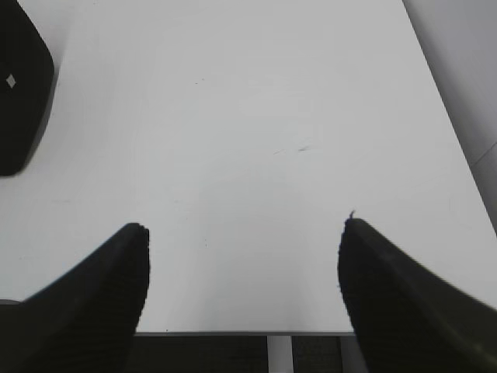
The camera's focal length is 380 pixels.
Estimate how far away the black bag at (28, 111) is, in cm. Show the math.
Real span ≈ 14.9 cm
Edge pixels: (28, 17), (28, 163)
Apparent span = 163 − 17 = 146 px
Depth = focal length × real span ÷ apparent span = 380 × 14.9 ÷ 146 = 38.8 cm
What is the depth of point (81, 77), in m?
0.442
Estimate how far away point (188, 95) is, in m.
0.440
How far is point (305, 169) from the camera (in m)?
0.396
